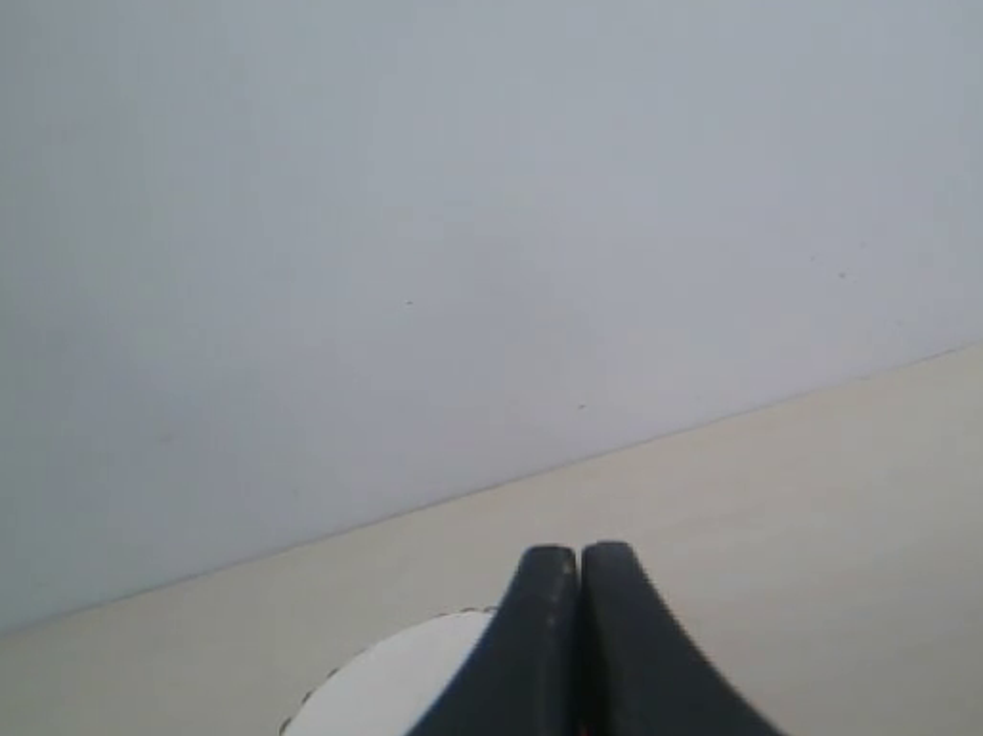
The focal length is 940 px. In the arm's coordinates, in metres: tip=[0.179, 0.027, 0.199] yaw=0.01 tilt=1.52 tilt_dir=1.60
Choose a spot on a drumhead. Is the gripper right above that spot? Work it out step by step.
Drumhead: at (366, 715)
Going straight down, the gripper lands: below the picture
Offset right in the picture ≈ -0.117 m
Offset up in the picture ≈ 0.158 m
Picture right, in the arm's axes = (cos(yaw), sin(yaw)) = (cos(0.01), sin(0.01)) = (1.000, 0.010)
Picture up, in the arm's axes = (-sin(yaw), cos(yaw)) = (-0.010, 1.000)
Move = offset right × picture right + offset up × picture up = -0.117 × (1.000, 0.010) + 0.158 × (-0.010, 1.000) = (-0.119, 0.157) m
Target = tip + move = (0.179, 0.027) + (-0.119, 0.157) = (0.060, 0.184) m
Length of the move = √((-0.119)² + 0.157²) = 0.197 m
Lined up (within 0.02 m)? 0.197 ≥ 0.02, so no
